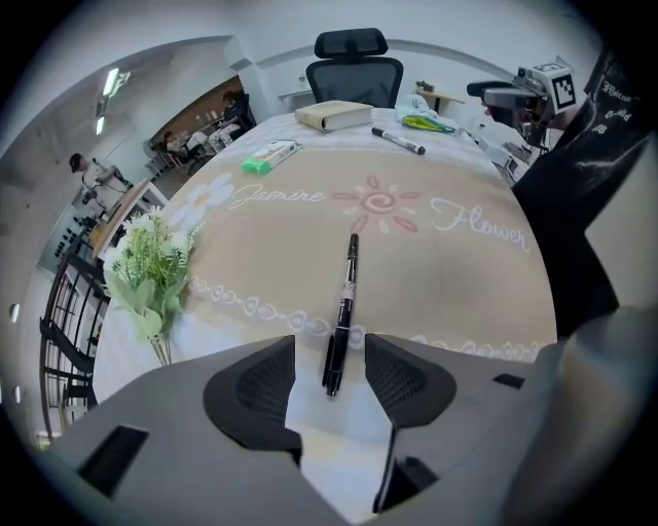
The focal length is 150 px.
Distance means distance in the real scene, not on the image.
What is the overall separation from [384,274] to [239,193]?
0.913 ft

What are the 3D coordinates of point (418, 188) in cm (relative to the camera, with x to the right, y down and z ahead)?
(13.1, -10.6, 19.5)

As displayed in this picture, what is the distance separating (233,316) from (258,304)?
0.032m

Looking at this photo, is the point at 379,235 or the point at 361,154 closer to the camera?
the point at 379,235

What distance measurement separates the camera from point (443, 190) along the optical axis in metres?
0.188

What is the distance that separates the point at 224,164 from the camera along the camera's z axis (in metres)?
0.344

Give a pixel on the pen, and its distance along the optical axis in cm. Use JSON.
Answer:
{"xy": [342, 308], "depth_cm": 13.0}

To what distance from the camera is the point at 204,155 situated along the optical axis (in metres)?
2.637

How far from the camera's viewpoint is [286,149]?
27.8cm

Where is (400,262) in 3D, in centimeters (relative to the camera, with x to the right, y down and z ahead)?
(7.2, 0.1, 14.8)

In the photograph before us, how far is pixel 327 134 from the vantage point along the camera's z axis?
332 millimetres

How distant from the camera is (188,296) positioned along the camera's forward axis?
16.3 centimetres

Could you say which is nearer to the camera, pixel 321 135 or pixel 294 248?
pixel 294 248

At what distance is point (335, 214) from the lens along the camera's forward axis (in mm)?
189

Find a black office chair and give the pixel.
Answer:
(357,67)

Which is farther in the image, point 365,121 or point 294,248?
point 365,121

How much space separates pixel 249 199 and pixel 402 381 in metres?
0.290

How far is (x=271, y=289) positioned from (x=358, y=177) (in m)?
0.202

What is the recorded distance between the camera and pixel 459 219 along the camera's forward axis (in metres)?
0.162
